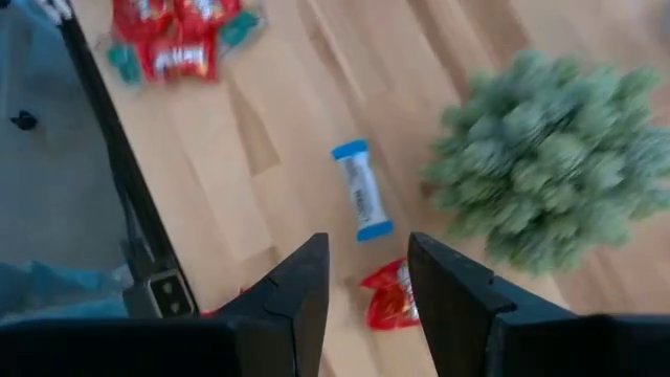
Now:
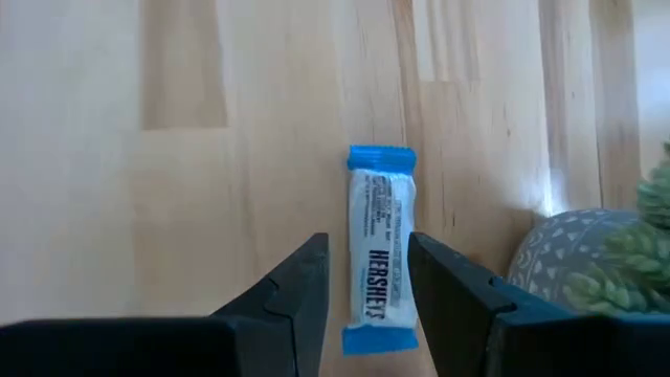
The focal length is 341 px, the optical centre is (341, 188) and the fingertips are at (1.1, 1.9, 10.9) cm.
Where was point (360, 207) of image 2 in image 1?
[346, 175]
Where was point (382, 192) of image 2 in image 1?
[352, 164]
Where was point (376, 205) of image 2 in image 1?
[351, 171]
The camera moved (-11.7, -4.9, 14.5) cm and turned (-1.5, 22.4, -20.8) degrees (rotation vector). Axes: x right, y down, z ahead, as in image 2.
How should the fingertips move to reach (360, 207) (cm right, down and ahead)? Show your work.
Match in image 1: (346, 175)
Lens distortion: small
Without the rotation = (346, 175) rotated by (1.5, -22.4, 20.8) degrees = (216, 142)
Disparity in x = 216 − 360 = -144 px
Pixels from centre = 216 − 341 = -125 px
Depth = (focal length × move right − pixels from centre × move ahead) ÷ disparity = (341 × (-11.7) − (-125) × 14.5) ÷ (-144) = (-3989.7 − (-1812.5)) ÷ (-144) = -2177.2 ÷ (-144) = 15.1 cm
Right of the camera = (x − centre x) × depth ÷ focal length = (360 − 341) × 15.1 ÷ 341 = 0.8 cm
Down from the camera = (y − centre y) × depth ÷ focal length = (207 − 188) × 15.1 ÷ 341 = 0.8 cm
From the fingertips = (right, down, depth) − fingertips = (0.8, 0.8, 15.1) − (1.1, 1.9, 10.9) = (-0.3, -1.1, 4.2) cm
Between the fingers? no
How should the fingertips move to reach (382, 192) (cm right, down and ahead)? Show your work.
Match in image 1: (352, 164)
Lens distortion: small
Without the rotation = (352, 164) rotated by (1.5, -22.4, 20.8) degrees = (227, 134)
Disparity in x = 227 − 382 = -155 px
Pixels from centre = 227 − 341 = -114 px
Depth = (focal length × move right − pixels from centre × move ahead) ÷ disparity = (341 × (-11.7) − (-114) × 14.5) ÷ (-155) = (-3989.7 − (-1653)) ÷ (-155) = -2336.7 ÷ (-155) = 15.1 cm
Right of the camera = (x − centre x) × depth ÷ focal length = (382 − 341) × 15.1 ÷ 341 = 1.8 cm
Down from the camera = (y − centre y) × depth ÷ focal length = (192 − 188) × 15.1 ÷ 341 = 0.2 cm
From the fingertips = (right, down, depth) − fingertips = (1.8, 0.2, 15.1) − (1.1, 1.9, 10.9) = (0.7, -1.7, 4.2) cm
Between the fingers? no
